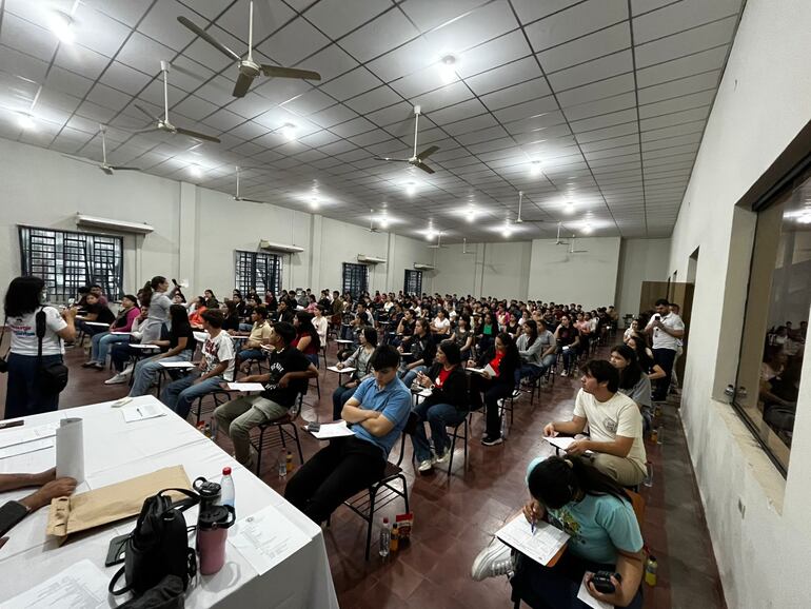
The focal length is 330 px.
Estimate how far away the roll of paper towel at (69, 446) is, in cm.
132.7
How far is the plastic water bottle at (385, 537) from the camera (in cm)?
206.4
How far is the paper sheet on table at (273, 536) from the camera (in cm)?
114.5
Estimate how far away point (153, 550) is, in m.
0.900
